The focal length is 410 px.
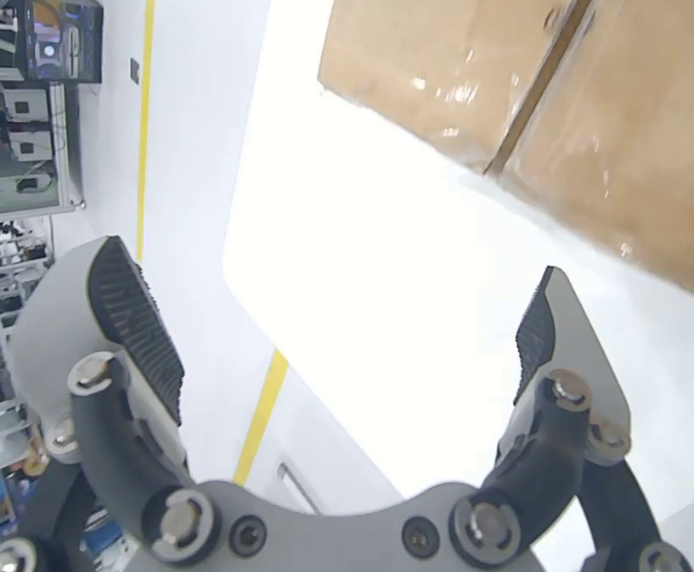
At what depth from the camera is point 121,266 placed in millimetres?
98

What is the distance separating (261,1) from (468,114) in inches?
57.54

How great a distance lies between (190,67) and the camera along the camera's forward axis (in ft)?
5.370

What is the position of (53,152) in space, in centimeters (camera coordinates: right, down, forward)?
(-216.9, -97.9, 279.2)

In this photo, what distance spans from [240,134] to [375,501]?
1484 mm

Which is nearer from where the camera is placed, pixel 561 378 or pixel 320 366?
pixel 561 378

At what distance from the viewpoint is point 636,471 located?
318mm

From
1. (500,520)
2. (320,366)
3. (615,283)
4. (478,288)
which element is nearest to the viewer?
(500,520)

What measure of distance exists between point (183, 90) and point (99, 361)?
78.54 inches

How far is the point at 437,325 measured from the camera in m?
0.408

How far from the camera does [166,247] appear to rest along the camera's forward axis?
7.377 feet

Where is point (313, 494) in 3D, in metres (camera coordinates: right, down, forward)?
(-0.151, 0.919, 1.846)

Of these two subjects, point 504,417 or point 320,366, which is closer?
point 504,417

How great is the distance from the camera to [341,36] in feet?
0.631

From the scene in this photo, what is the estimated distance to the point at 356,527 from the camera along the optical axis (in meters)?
0.062

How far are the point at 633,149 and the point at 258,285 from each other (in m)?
0.533

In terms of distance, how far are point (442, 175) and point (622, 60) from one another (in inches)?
9.42

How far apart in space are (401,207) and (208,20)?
1.570m

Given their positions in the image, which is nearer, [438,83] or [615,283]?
[438,83]

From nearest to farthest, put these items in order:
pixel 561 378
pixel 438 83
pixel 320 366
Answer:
pixel 561 378 → pixel 438 83 → pixel 320 366

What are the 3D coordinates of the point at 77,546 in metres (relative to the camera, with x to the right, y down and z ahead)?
(-0.048, 0.047, 0.072)

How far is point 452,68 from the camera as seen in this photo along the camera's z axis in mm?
157

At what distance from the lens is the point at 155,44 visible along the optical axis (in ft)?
5.872
